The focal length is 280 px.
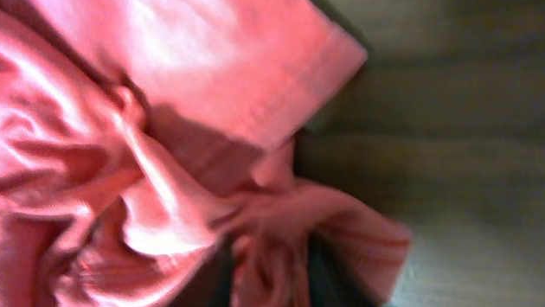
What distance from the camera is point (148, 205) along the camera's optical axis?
0.115m

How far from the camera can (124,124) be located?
0.406 ft

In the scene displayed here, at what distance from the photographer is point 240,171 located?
0.383 ft

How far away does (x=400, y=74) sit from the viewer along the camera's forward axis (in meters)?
0.112

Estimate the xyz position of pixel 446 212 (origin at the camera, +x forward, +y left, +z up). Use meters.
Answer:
(0.111, -0.069, -0.023)

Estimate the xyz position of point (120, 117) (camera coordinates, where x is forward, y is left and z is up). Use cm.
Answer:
(12.5, 6.9, 1.6)

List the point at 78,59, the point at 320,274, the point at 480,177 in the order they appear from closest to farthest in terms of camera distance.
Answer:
the point at 320,274, the point at 480,177, the point at 78,59

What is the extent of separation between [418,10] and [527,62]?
0.139 ft

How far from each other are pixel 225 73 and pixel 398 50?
0.235ft

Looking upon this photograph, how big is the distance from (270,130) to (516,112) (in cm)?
9.2

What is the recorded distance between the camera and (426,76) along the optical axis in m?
0.110

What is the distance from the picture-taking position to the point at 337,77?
117 mm

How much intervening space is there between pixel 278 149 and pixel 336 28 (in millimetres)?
56

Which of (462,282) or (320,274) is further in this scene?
(462,282)

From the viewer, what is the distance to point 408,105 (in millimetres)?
112

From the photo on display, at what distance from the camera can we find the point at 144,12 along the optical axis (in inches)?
4.92

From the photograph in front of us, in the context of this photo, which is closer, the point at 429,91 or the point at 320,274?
the point at 320,274

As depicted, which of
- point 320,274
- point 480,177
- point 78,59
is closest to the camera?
point 320,274

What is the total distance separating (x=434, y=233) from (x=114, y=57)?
16.0 cm

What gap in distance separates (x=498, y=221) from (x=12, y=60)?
0.712ft

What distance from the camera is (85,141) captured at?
125 millimetres

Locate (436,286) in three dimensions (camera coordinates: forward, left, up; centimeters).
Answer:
(11.4, -6.7, -5.4)

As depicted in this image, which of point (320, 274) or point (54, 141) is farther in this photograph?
point (54, 141)
